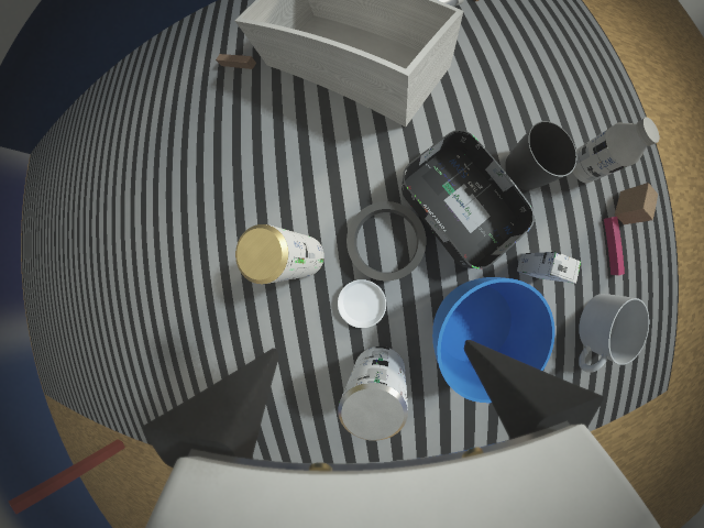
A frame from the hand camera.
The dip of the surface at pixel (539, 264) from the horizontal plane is 90°.
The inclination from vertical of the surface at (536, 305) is 2°.
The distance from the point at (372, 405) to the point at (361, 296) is 15 centimeters.
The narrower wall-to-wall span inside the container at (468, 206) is 10 centimeters.
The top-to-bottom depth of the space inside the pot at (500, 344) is 9 centimeters.
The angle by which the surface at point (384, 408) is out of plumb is 90°.
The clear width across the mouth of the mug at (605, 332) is 9 centimeters.
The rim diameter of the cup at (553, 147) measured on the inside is 6 centimeters.
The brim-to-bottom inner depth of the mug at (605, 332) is 7 centimeters.
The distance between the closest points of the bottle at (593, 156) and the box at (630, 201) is 6 centimeters.
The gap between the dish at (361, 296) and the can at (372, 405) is 3 centimeters.
